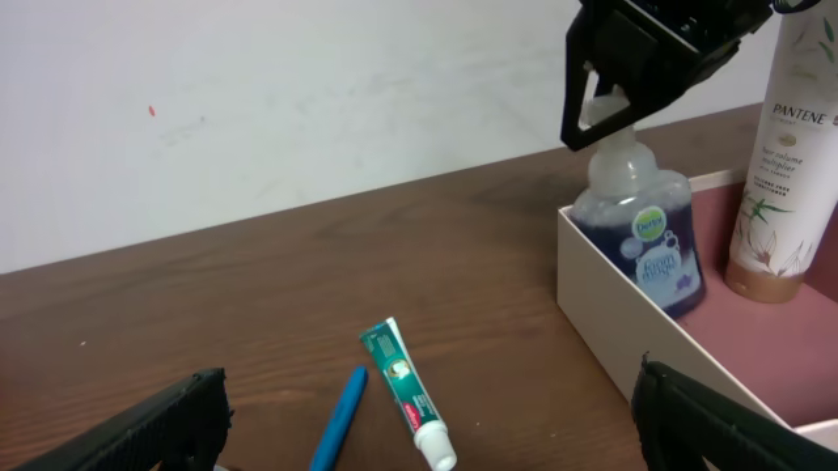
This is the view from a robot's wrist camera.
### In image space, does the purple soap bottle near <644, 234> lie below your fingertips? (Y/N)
N

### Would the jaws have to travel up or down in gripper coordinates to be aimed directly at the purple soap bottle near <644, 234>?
down

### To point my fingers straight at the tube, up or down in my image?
down

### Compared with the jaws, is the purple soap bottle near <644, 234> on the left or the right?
right

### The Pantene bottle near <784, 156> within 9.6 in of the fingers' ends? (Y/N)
N

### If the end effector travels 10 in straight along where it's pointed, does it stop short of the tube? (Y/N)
N

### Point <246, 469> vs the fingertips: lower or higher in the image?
lower

